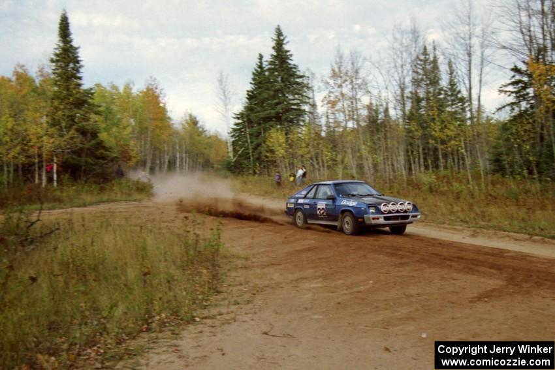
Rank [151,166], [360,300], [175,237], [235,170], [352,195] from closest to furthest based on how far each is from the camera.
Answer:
[360,300] → [175,237] → [352,195] → [235,170] → [151,166]

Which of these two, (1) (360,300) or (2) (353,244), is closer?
(1) (360,300)

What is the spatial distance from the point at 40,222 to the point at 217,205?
9.11 metres

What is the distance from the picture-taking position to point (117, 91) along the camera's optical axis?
6462 cm

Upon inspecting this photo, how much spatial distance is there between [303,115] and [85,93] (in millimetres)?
23115

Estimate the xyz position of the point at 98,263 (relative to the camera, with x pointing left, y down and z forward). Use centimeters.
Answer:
(369, 163, 871)

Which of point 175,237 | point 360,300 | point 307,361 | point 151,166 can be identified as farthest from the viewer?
point 151,166

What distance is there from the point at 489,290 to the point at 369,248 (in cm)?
394

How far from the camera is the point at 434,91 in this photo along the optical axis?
40219 mm

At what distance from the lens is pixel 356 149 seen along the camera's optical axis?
3828 cm

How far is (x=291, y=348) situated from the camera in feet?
16.7

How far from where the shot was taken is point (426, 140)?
46.7 meters

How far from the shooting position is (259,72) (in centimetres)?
5303

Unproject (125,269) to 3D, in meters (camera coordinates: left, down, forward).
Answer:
(3.01, 1.69, 8.37)

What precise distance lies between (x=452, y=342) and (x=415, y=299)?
1.76 metres

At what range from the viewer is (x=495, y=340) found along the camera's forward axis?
5.01 meters

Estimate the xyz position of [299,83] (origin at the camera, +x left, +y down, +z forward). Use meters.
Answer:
(-2.48, -11.57, 47.88)

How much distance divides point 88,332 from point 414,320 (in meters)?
4.39

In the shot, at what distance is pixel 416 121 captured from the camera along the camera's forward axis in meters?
35.2

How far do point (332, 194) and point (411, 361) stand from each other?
943 cm

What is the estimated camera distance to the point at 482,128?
39.6 meters

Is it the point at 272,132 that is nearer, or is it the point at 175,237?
the point at 175,237
